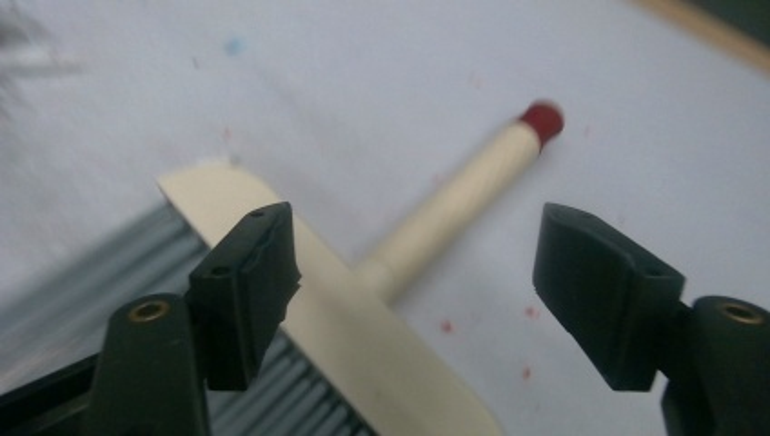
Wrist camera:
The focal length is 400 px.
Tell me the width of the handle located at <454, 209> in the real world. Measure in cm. 2.1 centimetres or so.
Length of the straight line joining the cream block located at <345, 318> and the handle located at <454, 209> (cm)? Estimated: 7.6 centimetres.
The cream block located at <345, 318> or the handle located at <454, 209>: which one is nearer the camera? I'd say the cream block.
